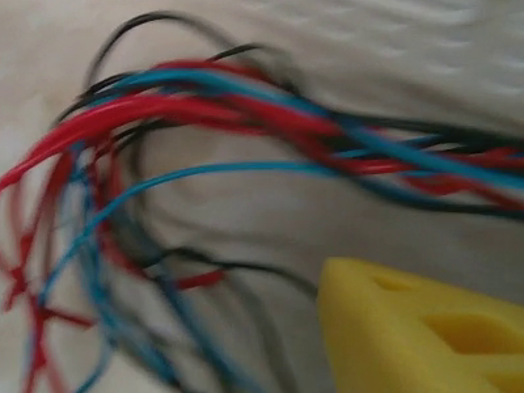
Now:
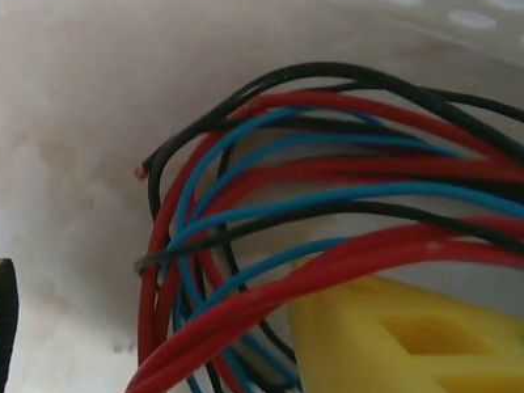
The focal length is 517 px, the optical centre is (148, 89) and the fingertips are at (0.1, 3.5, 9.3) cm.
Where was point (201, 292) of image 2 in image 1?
[98, 205]
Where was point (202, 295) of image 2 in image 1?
[98, 208]
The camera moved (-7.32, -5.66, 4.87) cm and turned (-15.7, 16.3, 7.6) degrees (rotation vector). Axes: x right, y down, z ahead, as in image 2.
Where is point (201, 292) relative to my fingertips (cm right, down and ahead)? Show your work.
In image 1: (98, 205)
Lens distortion: small
With the camera's turn undone = (98, 205) rotated by (15.7, -16.3, -7.6) degrees = (-49, 80)
Shift in x = -49 - 201 = -250 px
Pixels from centre = -49 - 148 = -197 px
Depth = (focal length × move right - pixels from centre × move ahead) / shift = (517 × (-7.32) - (-197) × 4.87) / (-250) = (-3784.44 - (-959.39)) / (-250) = -2825.05 / (-250) = 11.3 cm
Right of the camera = (x - centre x) × depth / focal length = (201 - 148) × 11.3 / 517 = 1.2 cm
Down from the camera = (y - centre y) × depth / focal length = (292 - 89) × 11.3 / 517 = 4.4 cm
From the fingertips = (right, down, depth) - fingertips = (1.2, 4.4, 11.3) - (0.1, 3.5, 9.3) = (1.1, 0.9, 2.0) cm
Between the fingers? maybe
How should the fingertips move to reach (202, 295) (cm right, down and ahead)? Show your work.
In image 1: (98, 208)
Lens distortion: small
With the camera's turn undone = (98, 208) rotated by (15.7, -16.3, -7.6) degrees = (-48, 83)
Shift in x = -48 - 202 = -250 px
Pixels from centre = -48 - 148 = -196 px
Depth = (focal length × move right - pixels from centre × move ahead) / shift = (517 × (-7.32) - (-196) × 4.87) / (-250) = (-3784.44 - (-954.52)) / (-250) = -2829.92 / (-250) = 11.3 cm
Right of the camera = (x - centre x) × depth / focal length = (202 - 148) × 11.3 / 517 = 1.2 cm
Down from the camera = (y - centre y) × depth / focal length = (295 - 89) × 11.3 / 517 = 4.5 cm
From the fingertips = (right, down, depth) - fingertips = (1.2, 4.5, 11.3) - (0.1, 3.5, 9.3) = (1.1, 1.0, 2.0) cm
Between the fingers? maybe
